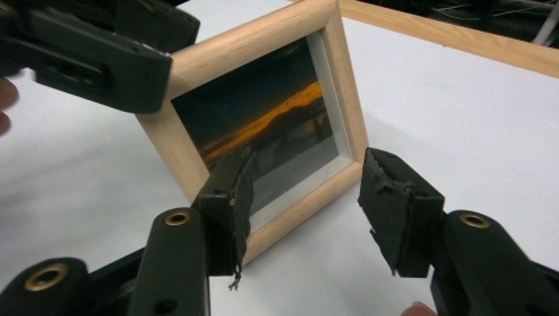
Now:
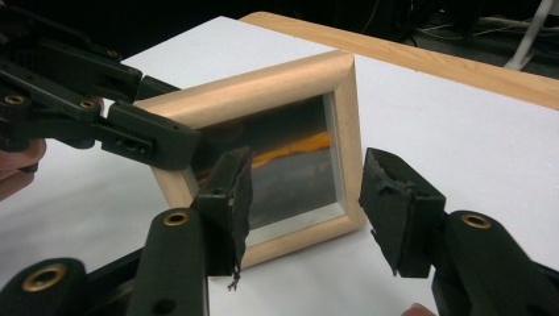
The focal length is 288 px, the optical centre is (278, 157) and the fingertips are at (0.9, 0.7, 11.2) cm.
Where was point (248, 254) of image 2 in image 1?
[251, 244]
